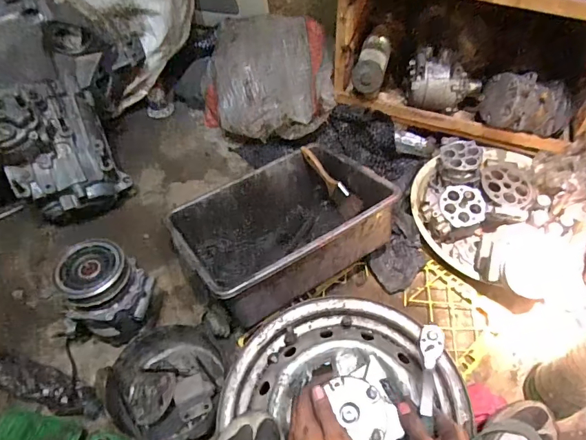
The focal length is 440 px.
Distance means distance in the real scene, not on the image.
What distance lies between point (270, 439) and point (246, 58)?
0.865 meters

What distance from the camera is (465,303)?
2.762 ft

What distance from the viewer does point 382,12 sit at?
105.9cm

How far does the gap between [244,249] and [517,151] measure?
0.677m

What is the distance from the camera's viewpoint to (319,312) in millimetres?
726

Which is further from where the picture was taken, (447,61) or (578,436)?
(447,61)

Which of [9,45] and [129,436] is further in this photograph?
[9,45]

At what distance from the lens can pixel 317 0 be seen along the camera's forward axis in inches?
49.55

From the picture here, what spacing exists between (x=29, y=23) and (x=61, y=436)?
764 millimetres

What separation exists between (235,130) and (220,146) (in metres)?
0.071

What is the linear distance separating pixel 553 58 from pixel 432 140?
0.307 metres

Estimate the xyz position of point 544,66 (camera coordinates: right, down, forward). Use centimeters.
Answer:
(56.1, -34.2, 93.1)

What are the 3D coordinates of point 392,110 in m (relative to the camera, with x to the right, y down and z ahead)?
(0.249, -0.273, 1.066)

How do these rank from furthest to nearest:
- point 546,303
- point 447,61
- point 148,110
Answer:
1. point 148,110
2. point 447,61
3. point 546,303

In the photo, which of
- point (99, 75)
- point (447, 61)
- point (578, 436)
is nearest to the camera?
point (578, 436)

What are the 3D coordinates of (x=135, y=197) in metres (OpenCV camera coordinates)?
(-0.371, -0.053, 1.073)

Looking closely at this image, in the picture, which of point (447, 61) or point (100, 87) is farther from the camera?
point (100, 87)

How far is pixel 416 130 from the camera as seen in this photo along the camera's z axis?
3.450 feet

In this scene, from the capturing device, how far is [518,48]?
957mm

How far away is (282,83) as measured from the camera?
1093 mm

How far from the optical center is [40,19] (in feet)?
2.952

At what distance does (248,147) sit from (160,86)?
0.329 m

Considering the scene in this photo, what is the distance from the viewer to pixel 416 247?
913 millimetres
